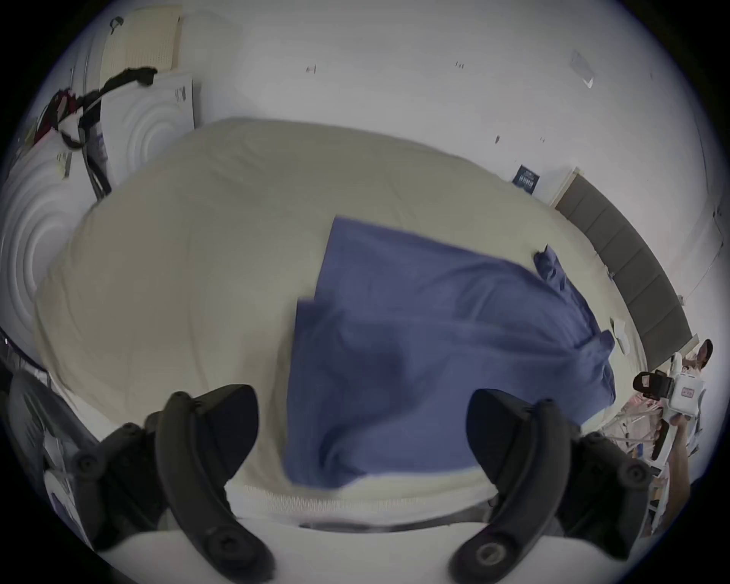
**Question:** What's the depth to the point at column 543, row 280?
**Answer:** Approximately 374 millimetres.

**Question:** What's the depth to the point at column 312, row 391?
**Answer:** Approximately 179 millimetres.

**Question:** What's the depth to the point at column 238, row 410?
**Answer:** Approximately 72 millimetres.

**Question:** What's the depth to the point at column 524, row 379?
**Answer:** Approximately 227 millimetres.

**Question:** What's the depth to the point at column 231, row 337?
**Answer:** Approximately 190 millimetres.

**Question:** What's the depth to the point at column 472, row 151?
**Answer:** Approximately 878 millimetres.

